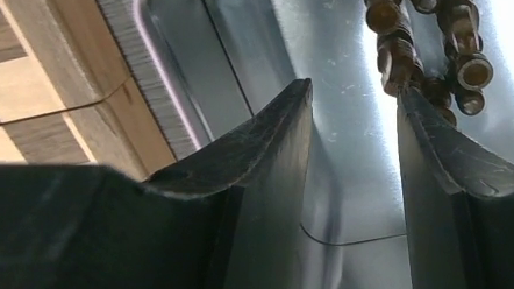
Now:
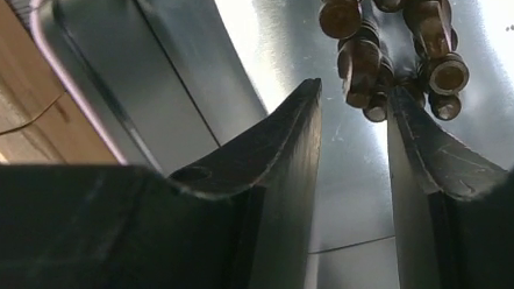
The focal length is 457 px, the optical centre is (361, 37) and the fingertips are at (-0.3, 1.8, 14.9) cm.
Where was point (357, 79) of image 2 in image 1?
[396, 71]
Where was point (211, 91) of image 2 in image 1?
[259, 81]
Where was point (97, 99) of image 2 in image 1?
[175, 80]
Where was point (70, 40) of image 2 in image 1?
[157, 25]
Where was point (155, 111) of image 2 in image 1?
[213, 95]
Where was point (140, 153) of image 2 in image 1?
[205, 134]
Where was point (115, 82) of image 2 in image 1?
[186, 66]
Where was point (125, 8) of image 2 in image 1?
[193, 3]
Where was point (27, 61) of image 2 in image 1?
[104, 46]
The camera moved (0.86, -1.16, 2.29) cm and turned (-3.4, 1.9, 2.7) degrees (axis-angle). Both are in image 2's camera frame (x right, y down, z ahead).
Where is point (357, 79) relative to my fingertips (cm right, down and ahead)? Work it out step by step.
In image 1: (396, 71)
Lens distortion: small
With the camera's turn undone = (396, 71) rotated by (3.4, -1.9, -2.7) degrees = (382, 42)
Disparity in y = 42 − 79 = -37 px
Pixels from centre = 42 − 37 = 5 px
Depth = (focal length × move down − pixels from centre × move ahead) / disparity = (457 × (-1.16) − 5 × 2.29) / (-37) = (-530.12 − 11.45) / (-37) = -541.57 / (-37) = 14.6 cm
Right of the camera = (x − centre x) × depth / focal length = (357 − 361) × 14.6 / 457 = -0.1 cm
Down from the camera = (y − centre y) × depth / focal length = (79 − 37) × 14.6 / 457 = 1.3 cm
From the fingertips = (right, down, depth) − fingertips = (-0.1, 1.3, 14.6) − (-0.3, 1.8, 14.9) = (0.2, -0.5, -0.3) cm
Is that point where the fingertips would close? yes
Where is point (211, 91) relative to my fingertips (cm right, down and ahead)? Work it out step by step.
In image 1: (259, 81)
Lens distortion: small
With the camera's turn undone = (259, 81) rotated by (3.4, -1.9, -2.7) degrees = (245, 59)
Disparity in x = 245 − 211 = 34 px
Pixels from centre = 245 − 361 = -116 px
Depth = (focal length × move right − pixels from centre × move ahead) / disparity = (457 × 0.86 − (-116) × 2.29) / 34 = (393.02 − (-265.64)) / 34 = 658.66 / 34 = 19.4 cm
Right of the camera = (x − centre x) × depth / focal length = (211 − 361) × 19.4 / 457 = -6.4 cm
Down from the camera = (y − centre y) × depth / focal length = (91 − 37) × 19.4 / 457 = 2.3 cm
From the fingertips = (right, down, depth) − fingertips = (-6.4, 2.3, 19.4) − (-0.3, 1.8, 14.9) = (-6.1, 0.5, 4.5) cm
Is that point where the fingertips would close? no
